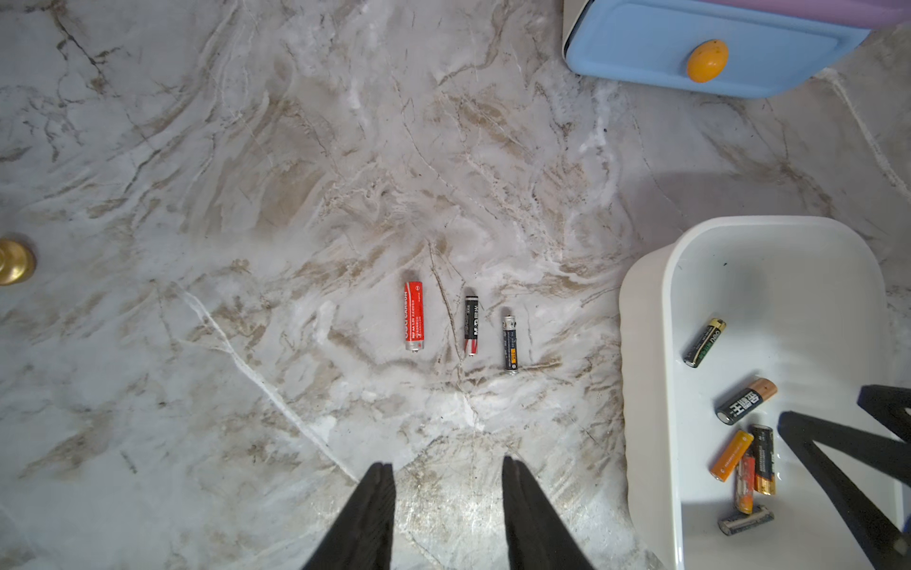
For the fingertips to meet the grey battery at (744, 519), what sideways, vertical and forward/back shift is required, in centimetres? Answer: Right 24.1 cm, down 18.0 cm, forward 9.3 cm.
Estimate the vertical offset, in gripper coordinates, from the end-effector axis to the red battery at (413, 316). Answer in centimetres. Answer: Down 3.0 cm.
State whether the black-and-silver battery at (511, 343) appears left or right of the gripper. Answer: Right.
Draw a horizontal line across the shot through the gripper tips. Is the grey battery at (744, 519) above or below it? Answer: Below.
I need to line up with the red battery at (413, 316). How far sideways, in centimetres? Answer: Left 2.6 cm.
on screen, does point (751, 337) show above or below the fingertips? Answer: Above.
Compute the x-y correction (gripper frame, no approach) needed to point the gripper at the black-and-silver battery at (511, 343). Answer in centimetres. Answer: Right 4.7 cm, down 5.3 cm.
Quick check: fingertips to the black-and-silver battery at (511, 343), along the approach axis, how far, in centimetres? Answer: 14.1 cm.
